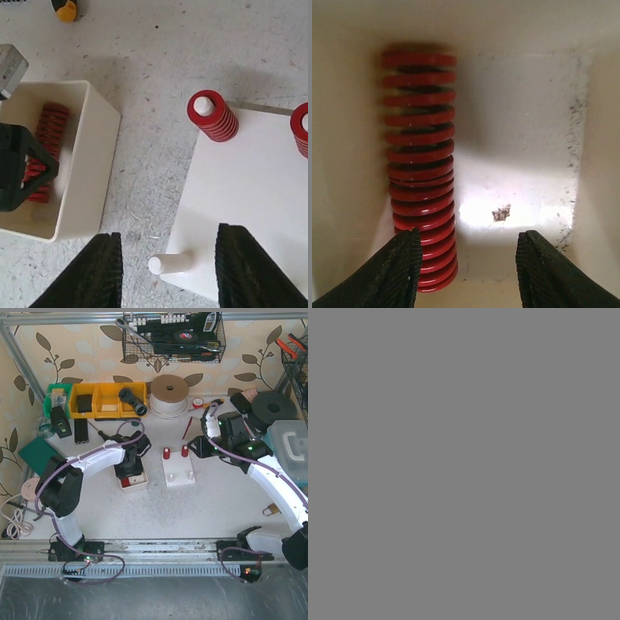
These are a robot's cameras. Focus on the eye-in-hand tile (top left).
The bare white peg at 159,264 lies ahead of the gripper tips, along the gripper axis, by 104 millimeters.
